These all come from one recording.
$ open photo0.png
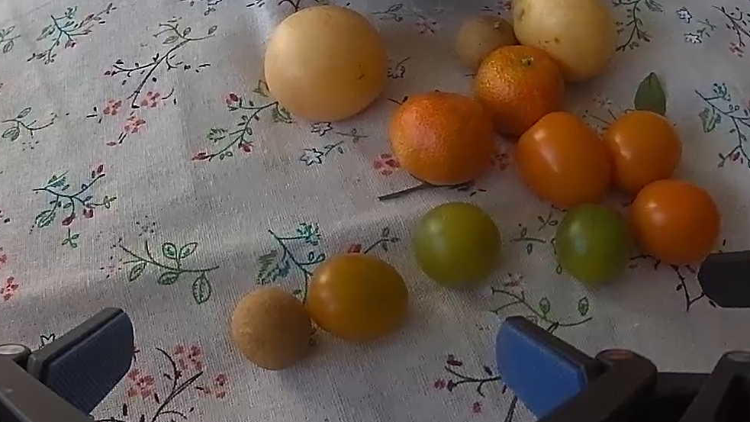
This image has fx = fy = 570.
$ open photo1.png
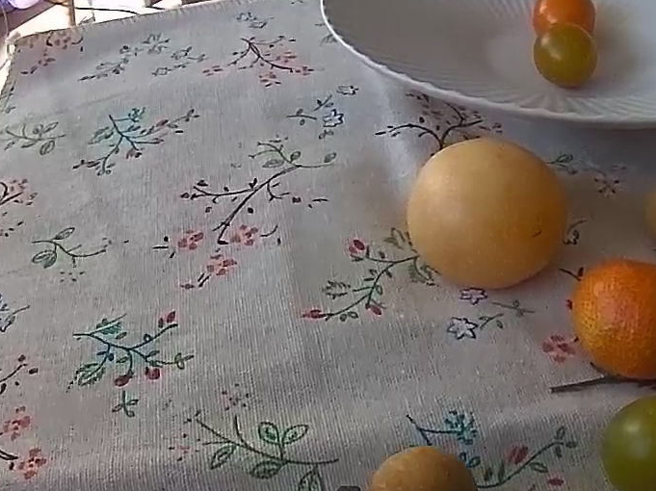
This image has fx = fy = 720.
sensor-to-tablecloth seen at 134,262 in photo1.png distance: 23.6 centimetres.
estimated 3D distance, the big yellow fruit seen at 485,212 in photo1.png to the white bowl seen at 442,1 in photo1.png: 17.2 centimetres.
